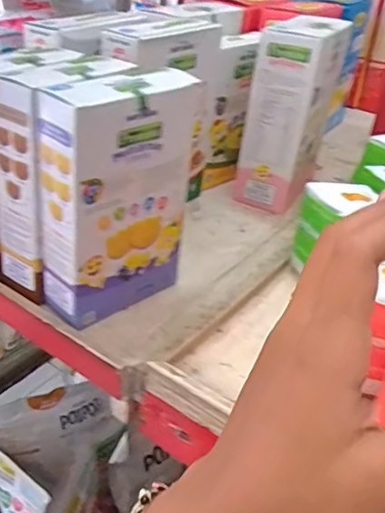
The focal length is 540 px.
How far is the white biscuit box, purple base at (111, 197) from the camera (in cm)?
36.4
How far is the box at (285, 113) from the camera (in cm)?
53.4
